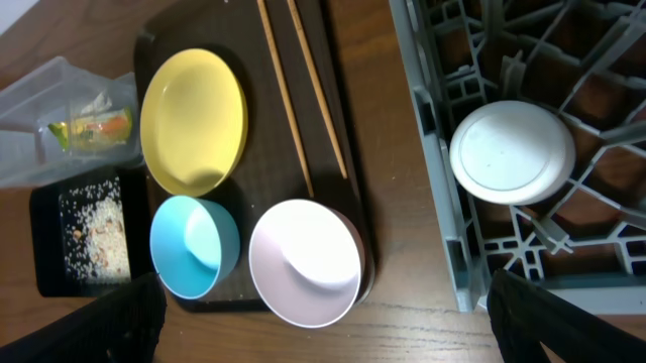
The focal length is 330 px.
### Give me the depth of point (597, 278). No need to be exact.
about 23 centimeters

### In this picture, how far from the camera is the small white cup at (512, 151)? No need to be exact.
about 18 centimeters

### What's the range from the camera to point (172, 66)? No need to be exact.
about 42 centimeters

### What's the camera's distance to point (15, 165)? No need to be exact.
about 57 centimeters

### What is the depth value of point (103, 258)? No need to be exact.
about 53 centimeters

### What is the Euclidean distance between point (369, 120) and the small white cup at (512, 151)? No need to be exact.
about 15 centimeters

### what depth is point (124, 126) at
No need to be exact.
about 47 centimeters

